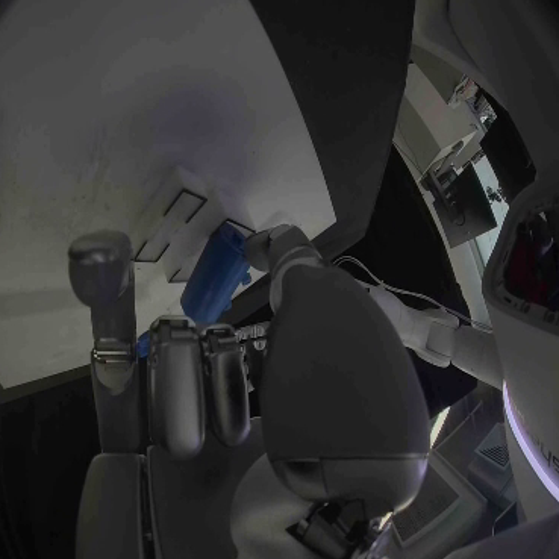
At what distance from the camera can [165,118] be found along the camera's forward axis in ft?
0.22

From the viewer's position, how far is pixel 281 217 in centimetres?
20.9

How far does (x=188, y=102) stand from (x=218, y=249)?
0.07 meters

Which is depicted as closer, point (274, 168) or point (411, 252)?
point (274, 168)

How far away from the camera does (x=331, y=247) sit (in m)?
0.51

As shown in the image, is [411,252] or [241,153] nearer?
[241,153]

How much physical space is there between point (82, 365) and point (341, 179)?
429mm

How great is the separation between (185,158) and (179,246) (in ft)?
0.17

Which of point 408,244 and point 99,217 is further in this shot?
point 408,244

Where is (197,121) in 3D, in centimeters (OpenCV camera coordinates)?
(-3.5, -5.9, 7.8)

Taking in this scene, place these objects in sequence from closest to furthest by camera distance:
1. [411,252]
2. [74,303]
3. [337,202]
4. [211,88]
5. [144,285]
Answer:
[211,88], [74,303], [144,285], [337,202], [411,252]

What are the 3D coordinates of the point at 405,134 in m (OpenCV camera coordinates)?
(0.828, -0.757, 1.087)

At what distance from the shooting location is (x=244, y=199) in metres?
0.15

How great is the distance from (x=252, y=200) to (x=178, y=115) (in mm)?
89

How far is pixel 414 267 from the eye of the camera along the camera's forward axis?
1.12m

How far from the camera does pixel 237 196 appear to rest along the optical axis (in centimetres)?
14.2

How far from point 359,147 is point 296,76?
115 mm

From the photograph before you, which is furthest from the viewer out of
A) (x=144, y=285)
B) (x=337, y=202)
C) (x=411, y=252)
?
(x=411, y=252)

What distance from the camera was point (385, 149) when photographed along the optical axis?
208 mm

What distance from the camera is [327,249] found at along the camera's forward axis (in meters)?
0.49

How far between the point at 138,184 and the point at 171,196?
0.060ft

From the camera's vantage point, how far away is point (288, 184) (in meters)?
0.17

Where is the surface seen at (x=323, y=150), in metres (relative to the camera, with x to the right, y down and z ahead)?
(0.037, -0.082, 0.152)
